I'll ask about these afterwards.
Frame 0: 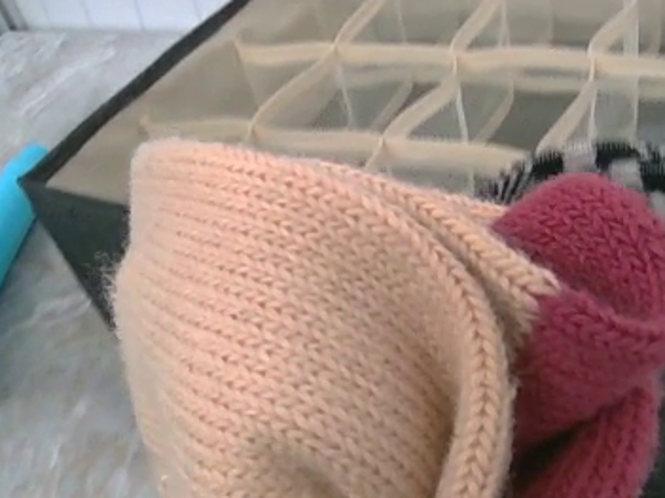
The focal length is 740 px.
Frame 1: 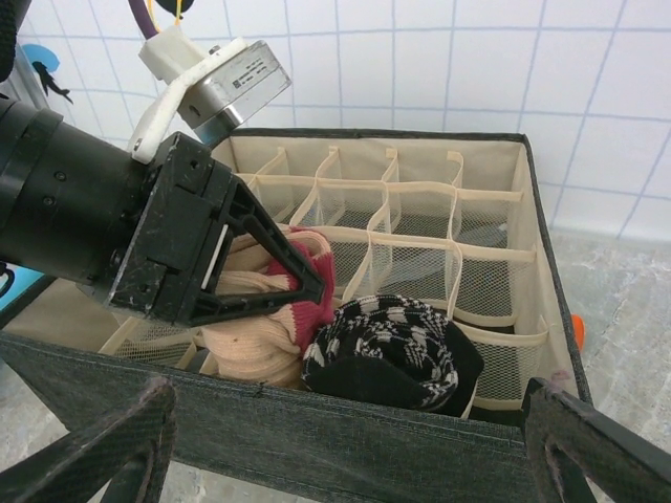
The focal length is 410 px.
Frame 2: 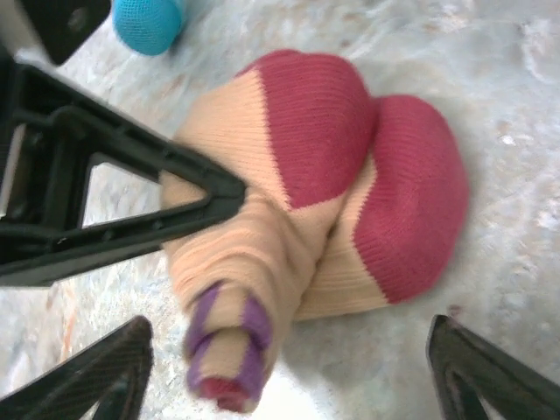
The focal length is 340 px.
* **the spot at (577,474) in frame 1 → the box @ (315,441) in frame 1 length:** 13.6 centimetres
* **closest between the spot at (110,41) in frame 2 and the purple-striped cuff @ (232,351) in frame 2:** the purple-striped cuff @ (232,351) in frame 2
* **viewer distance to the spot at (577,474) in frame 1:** 7.9 centimetres
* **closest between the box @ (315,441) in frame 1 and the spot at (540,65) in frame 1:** the box @ (315,441) in frame 1
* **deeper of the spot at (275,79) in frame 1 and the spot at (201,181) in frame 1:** the spot at (275,79) in frame 1
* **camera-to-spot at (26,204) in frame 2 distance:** 9.9 centimetres
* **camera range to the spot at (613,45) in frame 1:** 37.3 centimetres
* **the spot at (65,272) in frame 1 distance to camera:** 15.0 centimetres
